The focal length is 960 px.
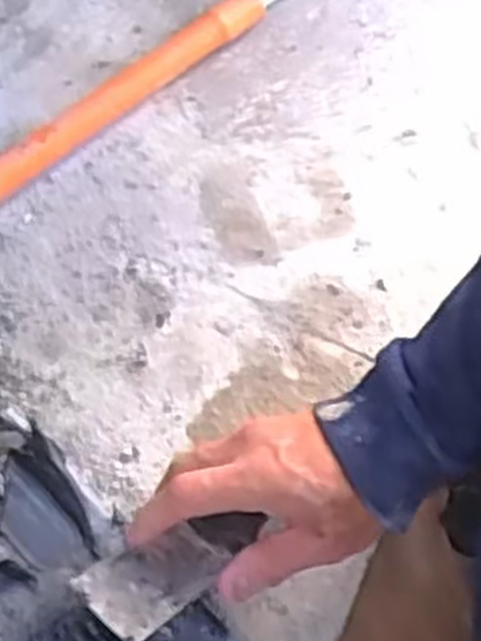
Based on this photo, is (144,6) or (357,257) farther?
(144,6)

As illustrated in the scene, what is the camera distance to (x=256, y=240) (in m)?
0.634

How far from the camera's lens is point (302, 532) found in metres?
0.485

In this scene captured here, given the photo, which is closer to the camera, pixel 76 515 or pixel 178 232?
pixel 76 515

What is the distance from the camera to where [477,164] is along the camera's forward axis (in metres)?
0.674

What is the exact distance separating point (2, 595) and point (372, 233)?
0.322m

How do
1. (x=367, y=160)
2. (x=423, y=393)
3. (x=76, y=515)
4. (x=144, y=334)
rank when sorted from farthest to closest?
1. (x=367, y=160)
2. (x=144, y=334)
3. (x=76, y=515)
4. (x=423, y=393)

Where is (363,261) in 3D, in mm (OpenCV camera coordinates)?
(80, -39, 638)

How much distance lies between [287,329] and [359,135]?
160 millimetres

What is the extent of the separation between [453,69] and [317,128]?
0.118m

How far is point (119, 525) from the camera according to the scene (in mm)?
534

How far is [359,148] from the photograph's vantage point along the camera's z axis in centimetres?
67.5

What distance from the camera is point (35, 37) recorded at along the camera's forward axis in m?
0.675

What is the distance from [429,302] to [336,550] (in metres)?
0.207

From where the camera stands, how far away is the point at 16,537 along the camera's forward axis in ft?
1.703

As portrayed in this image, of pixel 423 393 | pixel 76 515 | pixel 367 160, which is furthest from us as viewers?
pixel 367 160

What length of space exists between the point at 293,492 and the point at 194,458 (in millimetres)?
57

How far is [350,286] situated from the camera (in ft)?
2.071

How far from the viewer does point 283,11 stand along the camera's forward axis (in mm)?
709

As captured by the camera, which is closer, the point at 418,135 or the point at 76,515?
the point at 76,515

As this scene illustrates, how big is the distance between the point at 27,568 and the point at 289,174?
308 millimetres

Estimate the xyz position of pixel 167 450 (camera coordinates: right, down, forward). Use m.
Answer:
(-0.044, 0.076, 0.578)

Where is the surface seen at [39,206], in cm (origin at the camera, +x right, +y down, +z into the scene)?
(-13.4, -7.6, 62.8)
